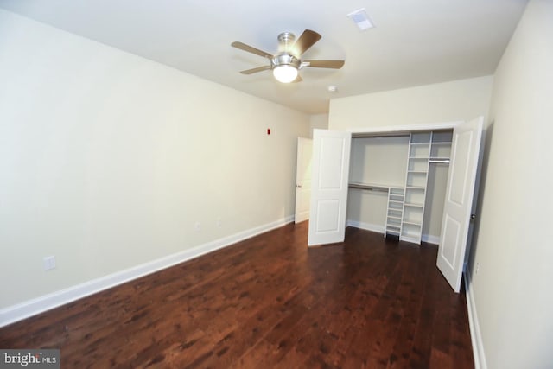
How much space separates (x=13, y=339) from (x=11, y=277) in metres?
0.52

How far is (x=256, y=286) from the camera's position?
2.72 meters

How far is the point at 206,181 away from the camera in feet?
11.7

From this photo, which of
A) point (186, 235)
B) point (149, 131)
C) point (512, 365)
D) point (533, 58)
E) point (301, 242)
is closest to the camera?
point (512, 365)

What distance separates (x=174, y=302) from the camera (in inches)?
94.0

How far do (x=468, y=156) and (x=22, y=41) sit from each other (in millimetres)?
4533

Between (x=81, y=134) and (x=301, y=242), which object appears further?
(x=301, y=242)

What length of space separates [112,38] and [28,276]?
7.98 feet

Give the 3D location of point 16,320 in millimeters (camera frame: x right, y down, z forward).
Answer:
(-2365, 1235, 2064)

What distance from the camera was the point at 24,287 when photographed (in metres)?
2.12

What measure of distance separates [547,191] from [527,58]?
3.71 feet

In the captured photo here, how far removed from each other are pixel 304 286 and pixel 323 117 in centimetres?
424

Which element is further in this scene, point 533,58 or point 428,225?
point 428,225

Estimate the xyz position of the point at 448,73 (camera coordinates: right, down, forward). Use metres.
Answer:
(2.21, -1.43, 2.93)

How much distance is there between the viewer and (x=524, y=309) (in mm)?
1143

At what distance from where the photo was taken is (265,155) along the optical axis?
15.0ft

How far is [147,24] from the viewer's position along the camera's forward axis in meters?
2.02

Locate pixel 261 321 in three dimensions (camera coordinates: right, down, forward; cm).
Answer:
(-14, 129, 213)

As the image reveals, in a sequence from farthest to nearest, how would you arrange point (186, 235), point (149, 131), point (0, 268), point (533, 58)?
point (186, 235)
point (149, 131)
point (0, 268)
point (533, 58)

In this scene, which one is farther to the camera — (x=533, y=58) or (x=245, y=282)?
(x=245, y=282)

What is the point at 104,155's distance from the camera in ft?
8.14

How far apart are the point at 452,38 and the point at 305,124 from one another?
12.2 feet

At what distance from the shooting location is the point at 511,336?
1.26m
